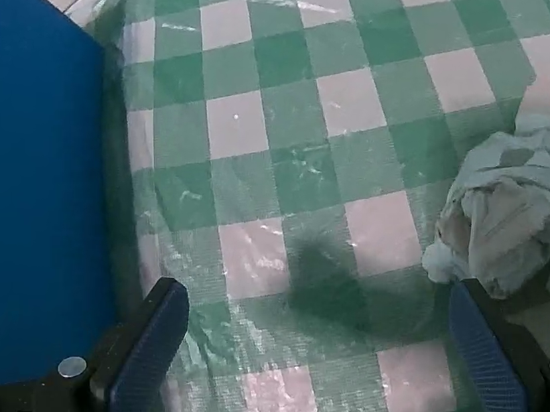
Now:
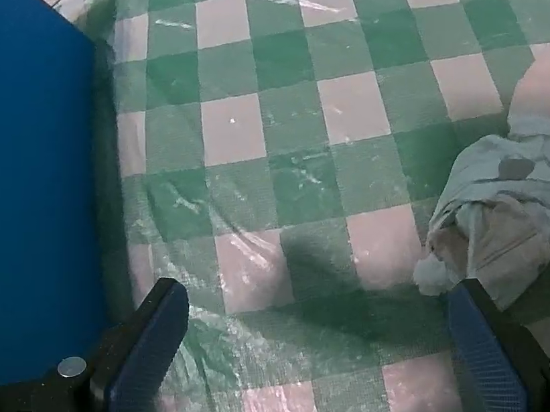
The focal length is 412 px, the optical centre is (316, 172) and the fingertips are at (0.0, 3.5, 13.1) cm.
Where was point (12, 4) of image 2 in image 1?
[25, 9]
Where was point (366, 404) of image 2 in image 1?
[360, 390]
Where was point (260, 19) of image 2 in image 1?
[261, 21]
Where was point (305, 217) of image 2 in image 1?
[305, 206]
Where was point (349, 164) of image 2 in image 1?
[346, 155]
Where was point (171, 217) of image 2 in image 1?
[177, 209]
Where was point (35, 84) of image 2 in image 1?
[48, 85]
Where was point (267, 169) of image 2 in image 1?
[269, 161]
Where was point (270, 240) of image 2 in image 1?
[272, 228]
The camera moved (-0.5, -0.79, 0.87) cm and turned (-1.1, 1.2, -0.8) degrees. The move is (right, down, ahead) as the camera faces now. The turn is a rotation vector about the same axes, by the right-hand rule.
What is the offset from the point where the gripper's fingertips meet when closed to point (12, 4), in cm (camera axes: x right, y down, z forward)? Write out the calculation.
In image 1: (25, 9)
Lens distortion: significant, but it mostly cancels in the depth
With the camera's turn undone = (25, 9) rotated by (1.1, -1.2, 0.8) degrees = (12, -7)
Disparity in y = -7 - 4 = -11 px
Pixels from centre = -7 - 172 = -179 px
Depth = (focal length * move down - pixels from centre * move ahead) / disparity = (412 * (-0.79) - (-179) * 0.87) / (-11) = (-325.48 - (-155.73)) / (-11) = -169.75 / (-11) = 15.4 cm
Right of the camera ≈ -15.5 cm
Down from the camera ≈ -8.5 cm
Offset = (right, down, depth) - fingertips = (-15.5, -8.5, 15.4) - (0.0, 3.5, 13.1) = (-15.5, -12.0, 2.3) cm
Would closing now pinch that exact spot? no
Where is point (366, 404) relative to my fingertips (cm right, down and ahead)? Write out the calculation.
In image 1: (360, 390)
Lens distortion: too large to triangulate
Depth by eye ≈ 15.0 cm
Right of the camera ≈ 2.1 cm
Down from the camera ≈ 9.6 cm
Offset = (right, down, depth) - fingertips = (2.1, 9.6, 15.0) - (0.0, 3.5, 13.1) = (2.1, 6.1, 1.9) cm
Would closing now pinch that exact spot? no
